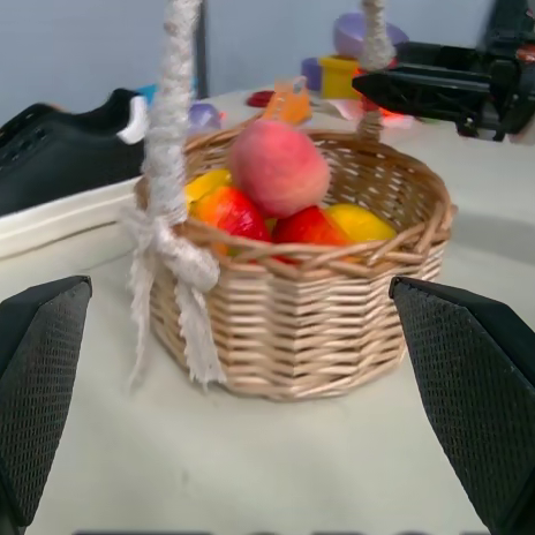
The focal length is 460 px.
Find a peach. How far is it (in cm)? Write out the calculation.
Location: (278, 166)
Endpoints: (244, 132), (313, 204)
Size in pixels = sqrt((313 - 244)^2 + (204 - 132)^2) = 100 px
Physical size ≈ 6.4 cm
Distance from the camera = focal length * physical size / size in pixels = 460 * 6.4 / 100 = 29.4 cm
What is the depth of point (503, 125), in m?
0.260
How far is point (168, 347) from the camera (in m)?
0.295
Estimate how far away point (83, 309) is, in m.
0.097
